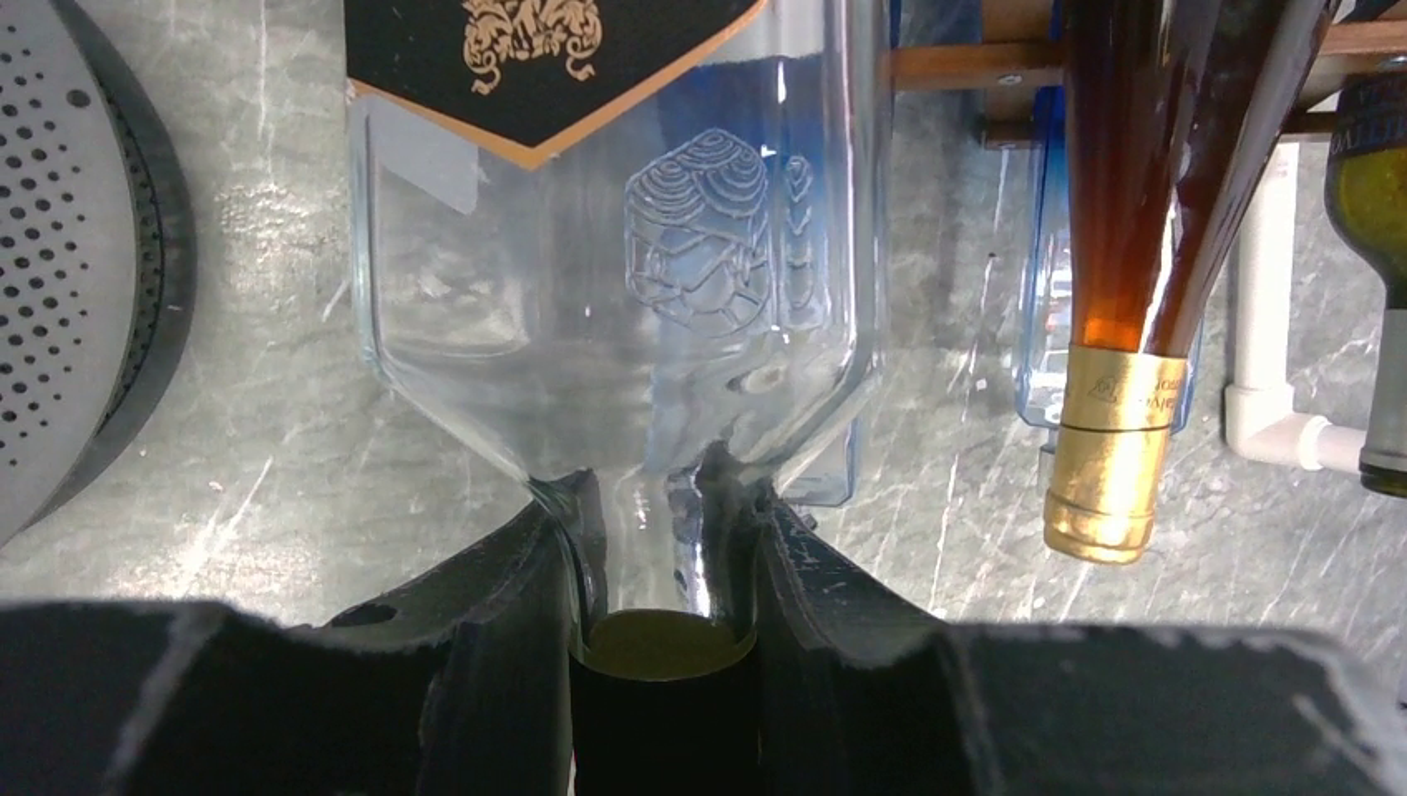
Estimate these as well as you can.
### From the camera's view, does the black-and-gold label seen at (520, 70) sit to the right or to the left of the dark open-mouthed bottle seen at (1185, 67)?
left

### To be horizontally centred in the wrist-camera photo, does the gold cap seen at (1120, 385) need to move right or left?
left

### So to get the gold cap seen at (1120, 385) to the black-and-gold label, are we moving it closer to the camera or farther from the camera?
closer

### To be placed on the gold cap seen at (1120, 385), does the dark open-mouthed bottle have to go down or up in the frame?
down

